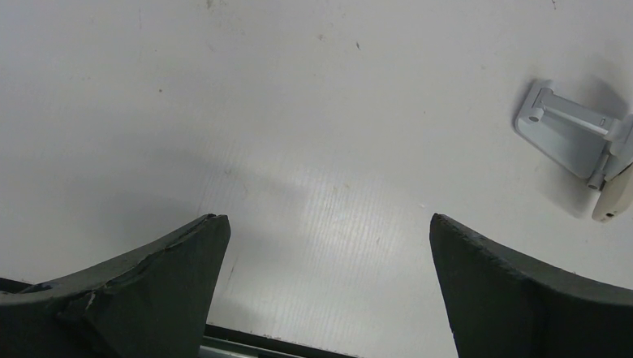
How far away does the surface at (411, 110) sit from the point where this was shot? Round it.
roughly 13 inches
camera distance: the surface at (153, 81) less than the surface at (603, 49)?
yes
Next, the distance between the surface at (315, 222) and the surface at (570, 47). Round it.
roughly 14 inches
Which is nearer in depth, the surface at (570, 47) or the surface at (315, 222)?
the surface at (315, 222)
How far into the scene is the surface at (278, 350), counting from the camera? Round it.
roughly 12 inches
